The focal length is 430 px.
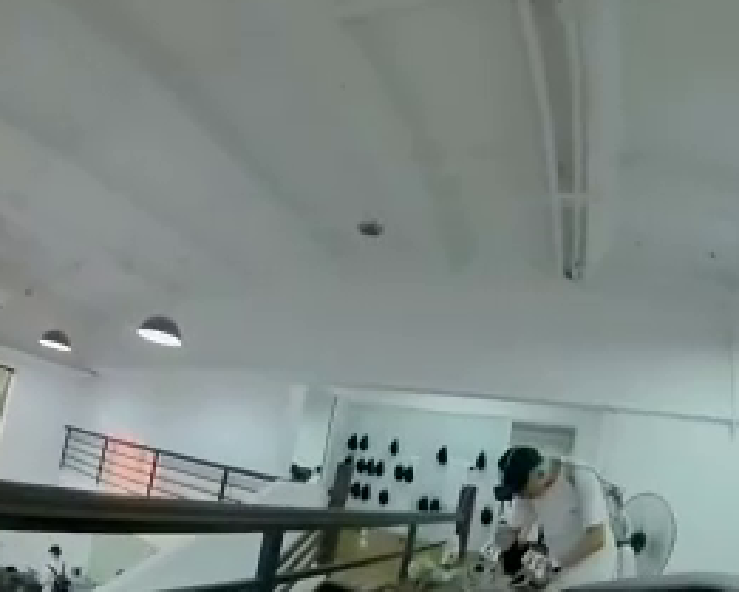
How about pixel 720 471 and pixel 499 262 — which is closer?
pixel 720 471

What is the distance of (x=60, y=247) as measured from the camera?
509.8 cm

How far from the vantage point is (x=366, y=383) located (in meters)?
4.231

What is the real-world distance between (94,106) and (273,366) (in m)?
3.141

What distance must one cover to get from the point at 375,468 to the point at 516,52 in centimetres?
488.5

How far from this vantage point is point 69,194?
4.159m

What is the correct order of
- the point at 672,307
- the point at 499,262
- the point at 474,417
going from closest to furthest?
the point at 672,307 < the point at 499,262 < the point at 474,417

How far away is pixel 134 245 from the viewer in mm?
5004

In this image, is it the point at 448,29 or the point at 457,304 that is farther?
the point at 457,304

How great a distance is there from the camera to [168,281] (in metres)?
5.719

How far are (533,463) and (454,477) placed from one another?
3681mm

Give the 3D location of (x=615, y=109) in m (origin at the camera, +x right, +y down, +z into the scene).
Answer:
(1.435, -1.156, 2.402)

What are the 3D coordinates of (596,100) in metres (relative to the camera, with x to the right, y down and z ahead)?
(1.289, -1.171, 2.368)

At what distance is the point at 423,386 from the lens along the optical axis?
399.2cm

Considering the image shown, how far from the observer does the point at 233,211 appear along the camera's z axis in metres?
4.342

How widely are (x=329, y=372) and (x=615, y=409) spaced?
9.098 feet

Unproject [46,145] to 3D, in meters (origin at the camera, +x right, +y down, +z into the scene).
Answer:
(-3.007, -1.621, 3.540)

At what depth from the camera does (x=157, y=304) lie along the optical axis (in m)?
5.920

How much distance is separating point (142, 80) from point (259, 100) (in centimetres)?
91.2

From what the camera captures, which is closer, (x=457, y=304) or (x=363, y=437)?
(x=457, y=304)

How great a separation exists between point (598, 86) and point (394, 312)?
280.2cm

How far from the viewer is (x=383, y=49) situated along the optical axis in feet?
8.780

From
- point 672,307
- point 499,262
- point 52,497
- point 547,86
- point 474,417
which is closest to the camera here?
point 52,497
